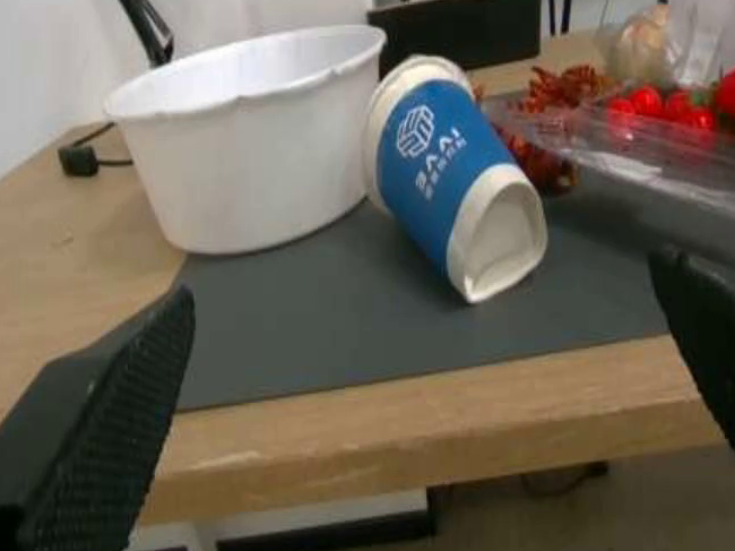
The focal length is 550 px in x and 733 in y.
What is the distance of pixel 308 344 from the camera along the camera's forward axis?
0.980 feet

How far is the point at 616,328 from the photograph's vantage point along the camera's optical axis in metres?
0.27

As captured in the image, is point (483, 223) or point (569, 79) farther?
point (569, 79)

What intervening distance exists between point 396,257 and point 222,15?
0.58 m

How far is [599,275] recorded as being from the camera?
0.992 feet

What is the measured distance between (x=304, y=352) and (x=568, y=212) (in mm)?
190

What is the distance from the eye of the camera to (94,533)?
81mm

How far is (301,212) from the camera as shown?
391mm

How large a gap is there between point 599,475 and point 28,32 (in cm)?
122.4

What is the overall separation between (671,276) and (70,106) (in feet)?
3.05

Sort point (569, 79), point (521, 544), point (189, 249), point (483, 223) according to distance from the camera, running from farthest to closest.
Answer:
1. point (521, 544)
2. point (569, 79)
3. point (189, 249)
4. point (483, 223)

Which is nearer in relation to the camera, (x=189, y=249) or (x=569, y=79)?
(x=189, y=249)

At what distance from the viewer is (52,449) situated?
74 mm

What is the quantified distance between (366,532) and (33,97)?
84.6 centimetres

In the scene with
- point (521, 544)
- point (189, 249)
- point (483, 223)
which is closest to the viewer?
point (483, 223)

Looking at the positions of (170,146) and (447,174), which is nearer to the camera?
(447,174)

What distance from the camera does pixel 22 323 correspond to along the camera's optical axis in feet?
1.29

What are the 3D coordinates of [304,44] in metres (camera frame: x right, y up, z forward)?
(-0.061, 0.168, 0.528)

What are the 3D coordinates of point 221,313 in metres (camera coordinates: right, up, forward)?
(-0.090, -0.018, 0.341)

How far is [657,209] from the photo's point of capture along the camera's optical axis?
0.35 m

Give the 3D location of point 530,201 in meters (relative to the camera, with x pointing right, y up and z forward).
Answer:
(0.086, 0.029, 0.289)

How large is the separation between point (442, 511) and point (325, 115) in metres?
0.95

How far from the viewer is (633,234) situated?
0.33 meters
